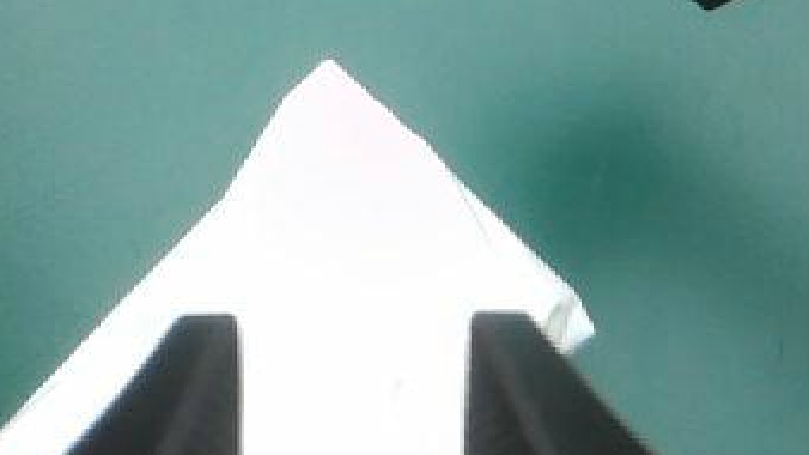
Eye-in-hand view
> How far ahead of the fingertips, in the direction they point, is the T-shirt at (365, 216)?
0.311 metres.
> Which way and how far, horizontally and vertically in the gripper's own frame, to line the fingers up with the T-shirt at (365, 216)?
Right by 0.006 metres; down by 0.139 metres.
